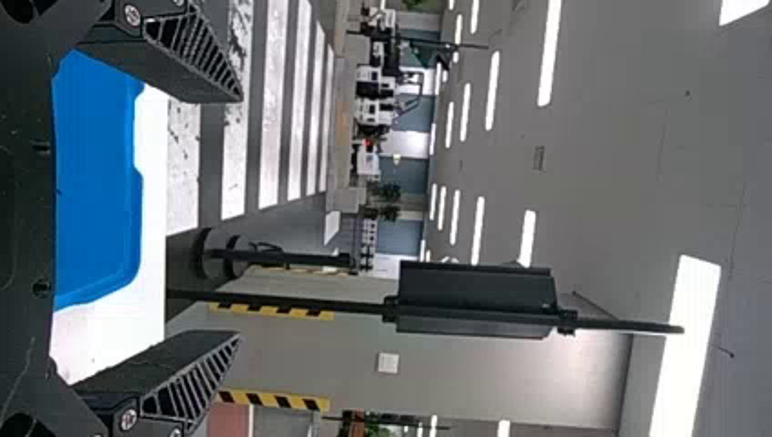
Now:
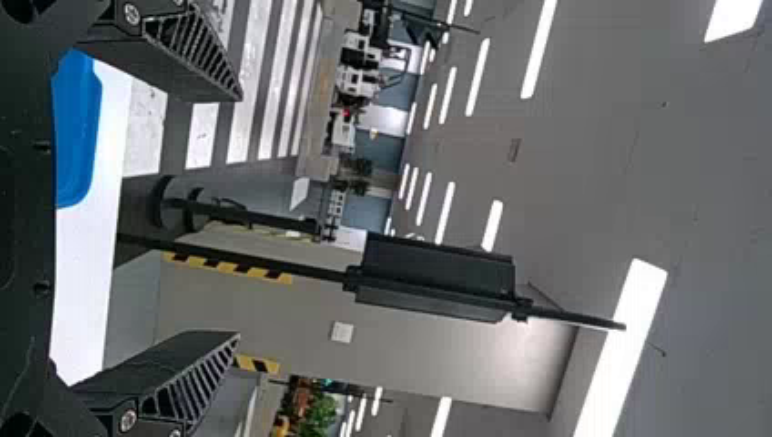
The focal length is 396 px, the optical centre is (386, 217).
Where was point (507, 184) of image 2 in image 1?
[536, 193]
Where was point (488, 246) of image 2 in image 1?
[526, 260]
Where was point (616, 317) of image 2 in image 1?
[672, 320]
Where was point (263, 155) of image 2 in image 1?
[292, 196]
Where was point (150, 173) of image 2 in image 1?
[190, 229]
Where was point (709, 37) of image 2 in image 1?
[724, 19]
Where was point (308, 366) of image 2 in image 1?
[359, 402]
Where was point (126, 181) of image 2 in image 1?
[169, 239]
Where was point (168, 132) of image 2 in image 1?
[203, 187]
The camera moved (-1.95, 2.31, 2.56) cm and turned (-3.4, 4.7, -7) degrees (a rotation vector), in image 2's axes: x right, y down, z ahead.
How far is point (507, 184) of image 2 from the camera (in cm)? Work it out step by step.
Match in image 1: (536, 193)
Lens distortion: small
With the camera's turn undone = (536, 193) rotated by (3.4, -4.7, 7) degrees = (504, 186)
Disparity in x = 504 - 507 = -3 px, too small to triangulate
Depth by eye ≈ 441.0 cm
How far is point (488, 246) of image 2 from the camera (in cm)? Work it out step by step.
Match in image 1: (526, 260)
Lens distortion: small
With the camera's turn undone = (526, 260) rotated by (3.4, -4.7, 7) degrees = (485, 250)
Disparity in y = 250 - 246 = 4 px, too small to triangulate
Depth by eye ≈ 451.7 cm
